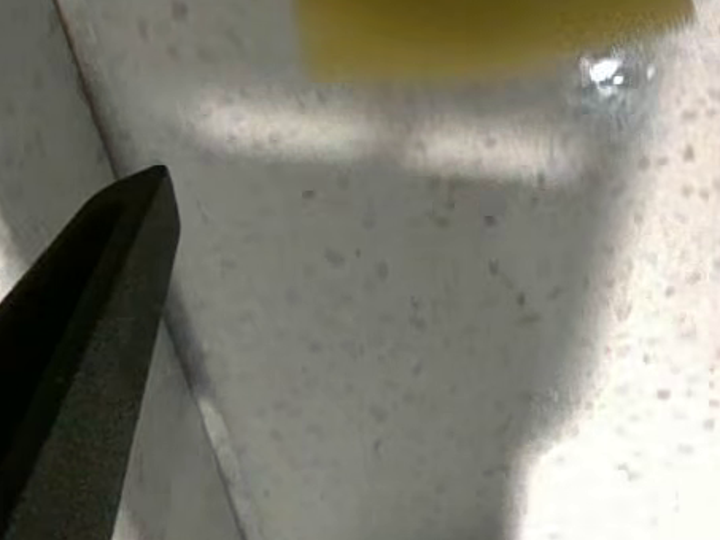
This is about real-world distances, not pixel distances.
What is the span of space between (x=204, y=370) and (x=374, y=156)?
80 millimetres

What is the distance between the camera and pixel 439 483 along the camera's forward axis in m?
0.28

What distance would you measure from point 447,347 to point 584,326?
3.2cm

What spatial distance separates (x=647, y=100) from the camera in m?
0.18

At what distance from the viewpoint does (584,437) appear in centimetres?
25.3

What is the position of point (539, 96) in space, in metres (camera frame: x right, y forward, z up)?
(0.032, 0.182, 0.031)

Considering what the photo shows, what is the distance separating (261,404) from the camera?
259mm

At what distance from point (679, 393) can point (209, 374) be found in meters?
0.11

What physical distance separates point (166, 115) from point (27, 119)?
0.096ft

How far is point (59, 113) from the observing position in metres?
0.18

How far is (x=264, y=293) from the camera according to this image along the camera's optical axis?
9.06 inches

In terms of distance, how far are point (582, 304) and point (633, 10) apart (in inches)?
3.56

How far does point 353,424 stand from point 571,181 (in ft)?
0.32

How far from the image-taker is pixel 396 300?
0.746 ft

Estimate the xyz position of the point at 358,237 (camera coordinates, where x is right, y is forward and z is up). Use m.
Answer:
(0.000, 0.215, 0.007)

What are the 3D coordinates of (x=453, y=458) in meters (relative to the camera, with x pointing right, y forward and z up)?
(0.025, 0.266, -0.048)

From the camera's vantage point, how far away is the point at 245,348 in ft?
0.80

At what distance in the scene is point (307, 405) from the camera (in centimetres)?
25.8
